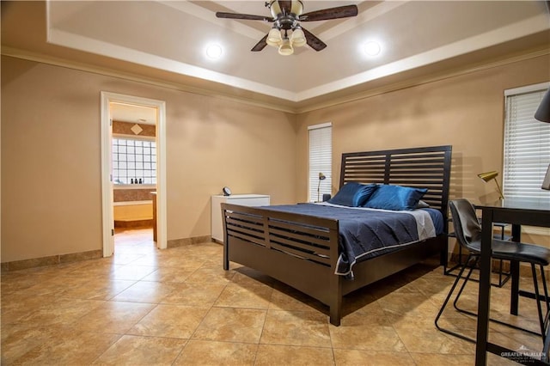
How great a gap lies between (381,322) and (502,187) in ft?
8.07

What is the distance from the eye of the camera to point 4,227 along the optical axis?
3088 millimetres

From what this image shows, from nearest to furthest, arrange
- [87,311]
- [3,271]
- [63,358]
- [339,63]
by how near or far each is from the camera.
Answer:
1. [63,358]
2. [87,311]
3. [3,271]
4. [339,63]

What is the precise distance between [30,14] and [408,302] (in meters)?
4.34

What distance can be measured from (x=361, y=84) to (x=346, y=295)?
3191 millimetres

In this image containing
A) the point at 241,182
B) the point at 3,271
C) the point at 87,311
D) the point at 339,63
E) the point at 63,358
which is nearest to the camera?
the point at 63,358

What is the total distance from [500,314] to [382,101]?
10.6 ft

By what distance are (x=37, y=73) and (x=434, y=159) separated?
522cm

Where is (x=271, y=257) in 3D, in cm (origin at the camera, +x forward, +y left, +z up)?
(257, 3, -72)

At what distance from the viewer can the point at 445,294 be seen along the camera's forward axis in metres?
2.59

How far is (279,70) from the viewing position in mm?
4531

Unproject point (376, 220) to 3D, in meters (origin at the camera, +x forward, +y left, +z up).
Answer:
(2.51, -0.96, -0.35)

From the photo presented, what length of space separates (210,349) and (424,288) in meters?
2.20

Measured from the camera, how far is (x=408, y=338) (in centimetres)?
186

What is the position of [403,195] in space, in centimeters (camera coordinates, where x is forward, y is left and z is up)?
(339, -164, -16)

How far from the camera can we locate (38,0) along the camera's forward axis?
2234 millimetres

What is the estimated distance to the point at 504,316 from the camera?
2137 millimetres

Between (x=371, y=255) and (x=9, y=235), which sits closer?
(x=371, y=255)

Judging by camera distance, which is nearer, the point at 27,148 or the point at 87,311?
the point at 87,311

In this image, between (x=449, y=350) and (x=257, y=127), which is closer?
(x=449, y=350)

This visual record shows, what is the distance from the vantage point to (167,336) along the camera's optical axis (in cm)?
187

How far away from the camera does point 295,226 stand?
2299 mm

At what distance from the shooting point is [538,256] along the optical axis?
1614 millimetres
